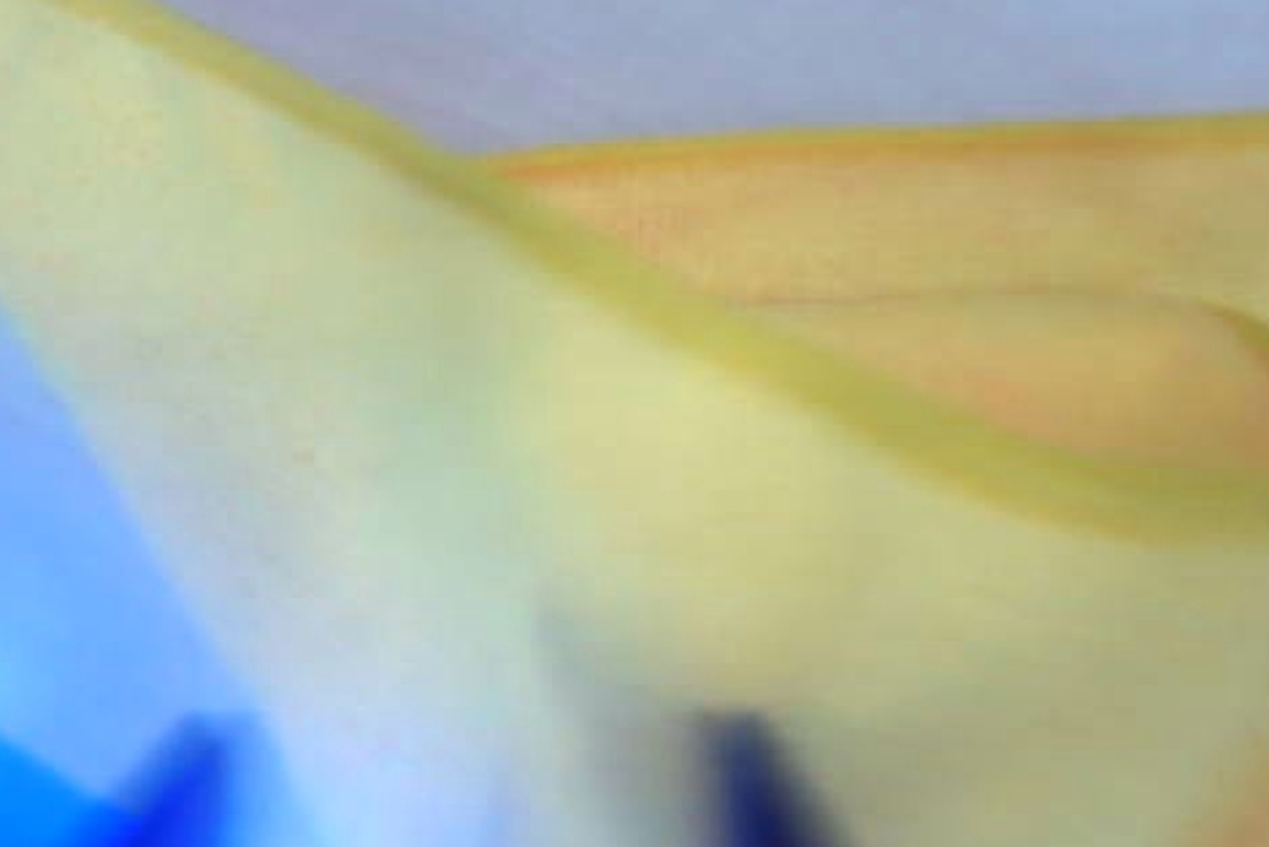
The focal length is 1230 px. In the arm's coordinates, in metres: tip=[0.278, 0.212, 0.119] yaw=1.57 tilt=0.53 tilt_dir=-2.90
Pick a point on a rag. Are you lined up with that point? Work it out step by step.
Rag: at (602, 496)
Where the gripper would land: (616, 480)
Offset right in the image ~ -0.002 m
Offset up in the image ~ -0.002 m
Image right, in the arm's axes = (cos(yaw), sin(yaw)) = (cos(1.57), sin(1.57)) = (0.001, 1.000)
Image up, in the arm's axes = (-sin(yaw), cos(yaw)) = (-1.000, 0.001)
Move = offset right * image right + offset up * image up = -0.002 * (0.001, 1.000) + (-0.002) * (-1.000, 0.001) = (0.002, -0.002) m
New position = tip + move = (0.278, 0.212) + (0.002, -0.002) = (0.280, 0.210) m
Distance to move = sqrt(0.002**2 + (-0.002)**2) = 0.003 m
Lined up (within 0.02 m)? 0.003 < 0.02, so yes
